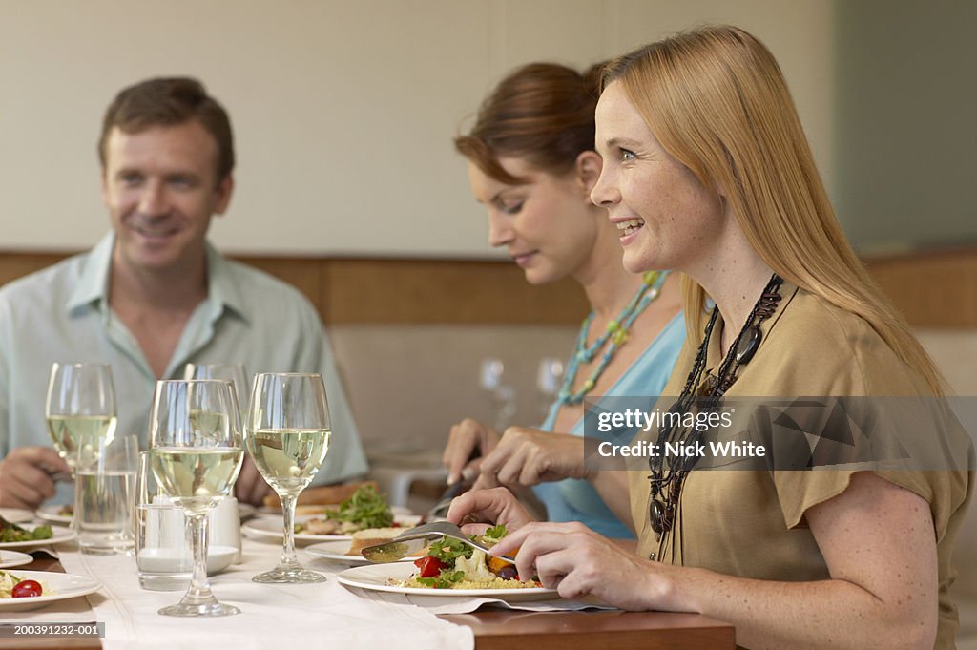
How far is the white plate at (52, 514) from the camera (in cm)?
269.9
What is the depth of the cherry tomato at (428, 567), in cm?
212.6
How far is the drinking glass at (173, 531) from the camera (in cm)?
220.6
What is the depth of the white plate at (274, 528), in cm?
254.4
